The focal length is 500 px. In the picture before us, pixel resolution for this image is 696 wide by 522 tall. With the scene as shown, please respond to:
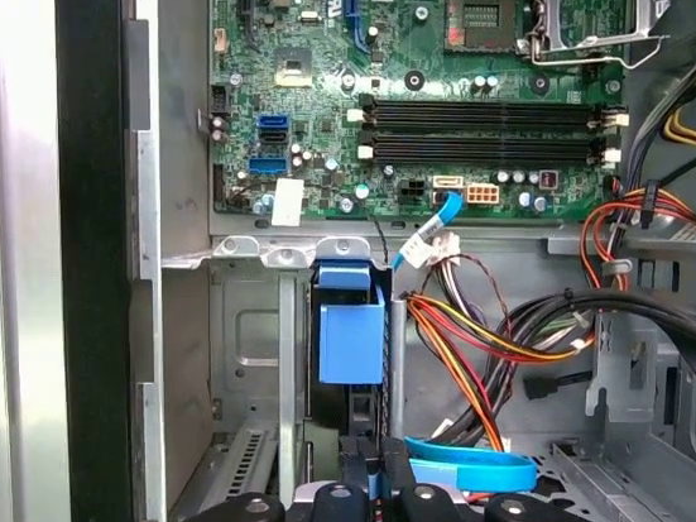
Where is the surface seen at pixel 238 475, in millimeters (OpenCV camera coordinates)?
(-55, 108, 247)

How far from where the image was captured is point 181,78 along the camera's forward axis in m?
0.25

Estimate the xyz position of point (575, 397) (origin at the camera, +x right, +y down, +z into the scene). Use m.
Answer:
(0.148, 0.089, 0.324)

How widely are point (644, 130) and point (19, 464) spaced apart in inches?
17.56

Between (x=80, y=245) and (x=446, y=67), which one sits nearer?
(x=80, y=245)

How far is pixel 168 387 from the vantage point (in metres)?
0.23

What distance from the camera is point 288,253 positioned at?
0.528 ft

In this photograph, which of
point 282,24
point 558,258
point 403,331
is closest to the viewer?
point 403,331

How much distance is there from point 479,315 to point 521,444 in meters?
0.10

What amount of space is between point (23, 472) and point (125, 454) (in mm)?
247

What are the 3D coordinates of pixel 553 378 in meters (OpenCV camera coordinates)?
(0.133, 0.076, 0.321)

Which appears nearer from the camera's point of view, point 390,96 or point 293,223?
point 293,223

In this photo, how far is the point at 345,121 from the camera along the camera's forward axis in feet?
0.97

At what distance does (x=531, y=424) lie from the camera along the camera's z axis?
326mm

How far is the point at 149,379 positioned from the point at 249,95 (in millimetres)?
194

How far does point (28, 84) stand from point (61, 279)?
0.770 feet

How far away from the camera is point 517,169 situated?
296mm

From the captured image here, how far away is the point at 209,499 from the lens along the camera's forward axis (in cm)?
22.5

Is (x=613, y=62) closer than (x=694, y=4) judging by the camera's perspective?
No

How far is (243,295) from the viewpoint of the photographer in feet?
1.03

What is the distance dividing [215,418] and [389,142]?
0.20 meters

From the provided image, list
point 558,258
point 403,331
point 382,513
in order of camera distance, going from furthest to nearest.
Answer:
point 558,258 → point 403,331 → point 382,513

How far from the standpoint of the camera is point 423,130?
29.3 centimetres
